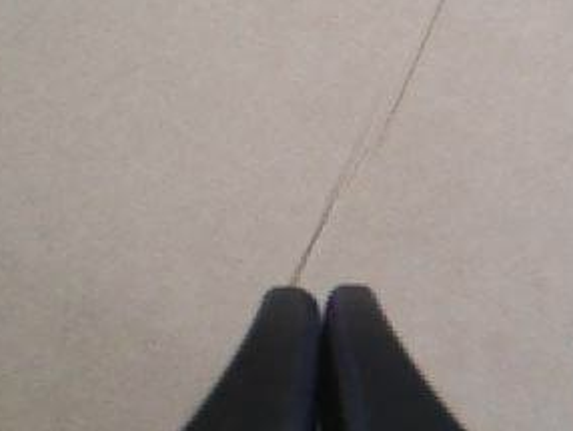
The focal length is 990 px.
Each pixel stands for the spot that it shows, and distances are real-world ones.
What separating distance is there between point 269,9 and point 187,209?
0.249 feet

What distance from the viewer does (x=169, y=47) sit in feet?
1.08

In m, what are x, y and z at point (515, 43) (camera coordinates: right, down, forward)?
(0.081, -0.061, 0.344)

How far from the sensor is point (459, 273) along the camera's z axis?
1.062 ft

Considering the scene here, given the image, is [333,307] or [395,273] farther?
[395,273]

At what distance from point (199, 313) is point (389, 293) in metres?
0.06

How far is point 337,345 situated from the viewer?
0.10 meters

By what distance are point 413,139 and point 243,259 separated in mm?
70

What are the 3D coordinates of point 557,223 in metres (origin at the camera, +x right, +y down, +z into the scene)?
(0.090, 0.003, 0.331)

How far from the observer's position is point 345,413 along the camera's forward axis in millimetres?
93

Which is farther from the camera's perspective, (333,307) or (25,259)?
(25,259)

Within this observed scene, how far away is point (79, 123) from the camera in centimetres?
31.9

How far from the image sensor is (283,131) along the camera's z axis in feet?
1.07

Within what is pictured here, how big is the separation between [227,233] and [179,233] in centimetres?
1.5

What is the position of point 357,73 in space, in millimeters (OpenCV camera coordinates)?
(24, -48, 334)

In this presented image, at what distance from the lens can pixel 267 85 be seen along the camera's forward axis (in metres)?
0.33

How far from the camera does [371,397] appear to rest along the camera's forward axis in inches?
3.70

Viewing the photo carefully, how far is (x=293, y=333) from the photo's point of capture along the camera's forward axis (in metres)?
0.11

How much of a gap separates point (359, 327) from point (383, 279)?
0.701 feet

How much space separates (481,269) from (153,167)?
0.11m

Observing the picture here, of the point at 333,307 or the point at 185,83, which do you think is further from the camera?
the point at 185,83
